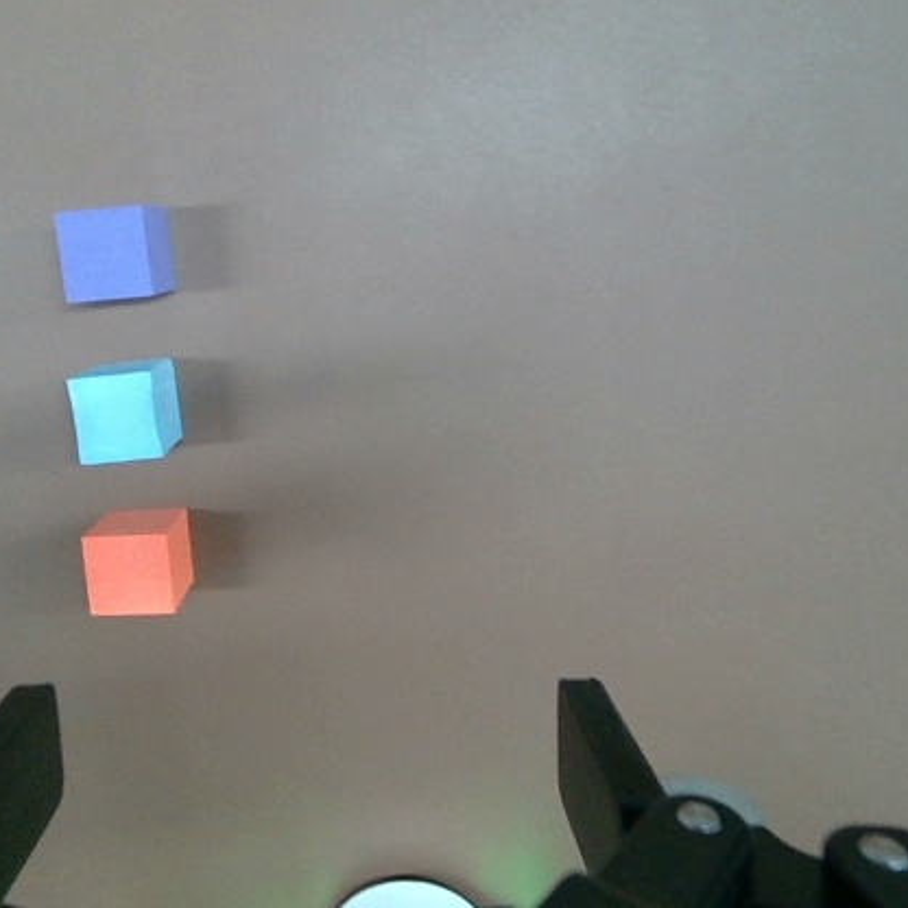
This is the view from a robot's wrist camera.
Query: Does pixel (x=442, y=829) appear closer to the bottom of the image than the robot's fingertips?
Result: Yes.
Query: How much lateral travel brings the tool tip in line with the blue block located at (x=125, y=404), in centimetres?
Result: 14.7 centimetres to the left, approximately.
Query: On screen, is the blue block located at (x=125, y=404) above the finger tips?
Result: Yes.
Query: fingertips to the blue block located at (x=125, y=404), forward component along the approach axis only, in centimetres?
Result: The blue block located at (x=125, y=404): 40.9 centimetres.
